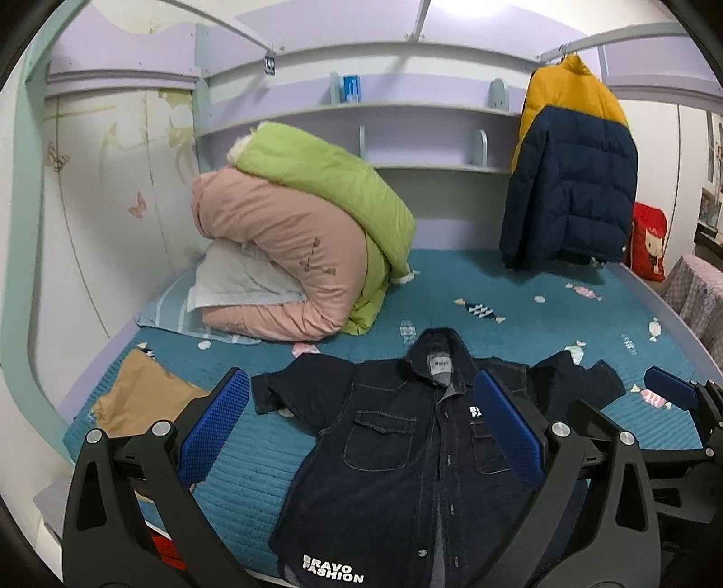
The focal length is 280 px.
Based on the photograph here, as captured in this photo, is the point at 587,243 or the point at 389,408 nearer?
the point at 389,408

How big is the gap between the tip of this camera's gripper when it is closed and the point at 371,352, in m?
0.568

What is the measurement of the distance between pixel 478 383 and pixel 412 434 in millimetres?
424

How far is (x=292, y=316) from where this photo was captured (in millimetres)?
678

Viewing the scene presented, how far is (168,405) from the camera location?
405 millimetres

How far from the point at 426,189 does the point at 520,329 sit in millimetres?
674

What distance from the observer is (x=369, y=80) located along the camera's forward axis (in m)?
0.861

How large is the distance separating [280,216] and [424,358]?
470mm

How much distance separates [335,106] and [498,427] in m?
1.020

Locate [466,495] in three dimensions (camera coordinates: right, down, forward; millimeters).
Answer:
(172, 333, 342)

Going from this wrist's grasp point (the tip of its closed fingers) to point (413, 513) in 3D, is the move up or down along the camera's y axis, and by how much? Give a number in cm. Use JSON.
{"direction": "down", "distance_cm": 31.1}

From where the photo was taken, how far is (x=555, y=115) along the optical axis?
22.42 inches

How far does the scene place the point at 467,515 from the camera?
30.9 cm

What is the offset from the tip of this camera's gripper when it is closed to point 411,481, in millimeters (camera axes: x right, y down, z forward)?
(83, 279, 249)

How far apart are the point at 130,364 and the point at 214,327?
312 mm

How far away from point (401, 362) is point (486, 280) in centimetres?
53.2

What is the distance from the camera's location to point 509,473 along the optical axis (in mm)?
358

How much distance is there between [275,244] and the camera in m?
0.638

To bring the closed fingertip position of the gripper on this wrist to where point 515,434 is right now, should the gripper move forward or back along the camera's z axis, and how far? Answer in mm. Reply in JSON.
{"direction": "back", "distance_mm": 57}

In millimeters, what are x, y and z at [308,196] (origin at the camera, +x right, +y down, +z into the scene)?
(-130, -233, 644)

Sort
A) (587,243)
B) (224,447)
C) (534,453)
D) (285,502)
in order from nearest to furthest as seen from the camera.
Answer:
1. (534,453)
2. (285,502)
3. (224,447)
4. (587,243)

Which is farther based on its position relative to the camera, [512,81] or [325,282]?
[512,81]

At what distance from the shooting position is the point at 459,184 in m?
1.046

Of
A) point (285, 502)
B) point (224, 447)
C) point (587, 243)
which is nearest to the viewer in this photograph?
point (285, 502)

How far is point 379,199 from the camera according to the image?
76.4 cm

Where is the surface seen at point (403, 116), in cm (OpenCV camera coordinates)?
(15.9, -67.0, 90.2)

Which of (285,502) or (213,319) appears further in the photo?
(213,319)
